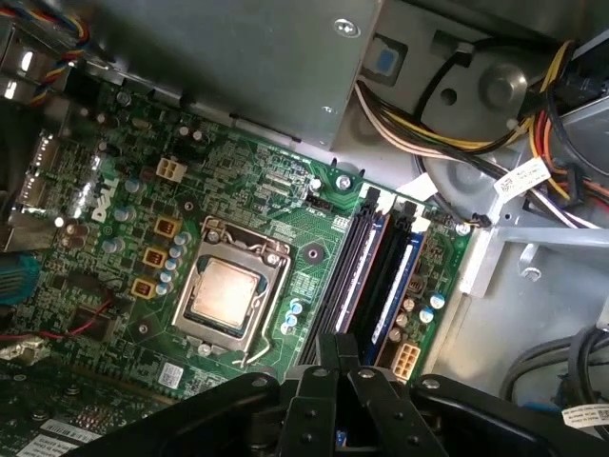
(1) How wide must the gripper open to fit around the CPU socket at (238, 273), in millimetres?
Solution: 51 millimetres, roughly.
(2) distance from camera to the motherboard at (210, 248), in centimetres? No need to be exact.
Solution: That's 21 centimetres.
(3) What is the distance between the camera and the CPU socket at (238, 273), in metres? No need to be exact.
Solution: Roughly 0.21 metres.
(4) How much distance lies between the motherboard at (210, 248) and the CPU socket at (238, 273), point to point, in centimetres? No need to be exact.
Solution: About 2 centimetres apart.
